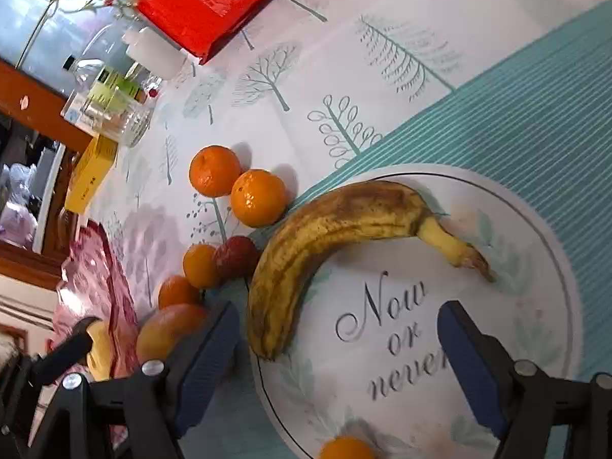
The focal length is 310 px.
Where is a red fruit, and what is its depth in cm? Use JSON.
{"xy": [236, 257], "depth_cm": 19.7}
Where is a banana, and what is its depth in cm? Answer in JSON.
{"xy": [375, 208], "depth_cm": 15.9}
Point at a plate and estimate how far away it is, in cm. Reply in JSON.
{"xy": [363, 367], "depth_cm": 16.0}
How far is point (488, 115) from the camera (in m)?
0.171
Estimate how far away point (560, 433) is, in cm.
9.7
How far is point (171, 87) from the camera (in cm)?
43.9
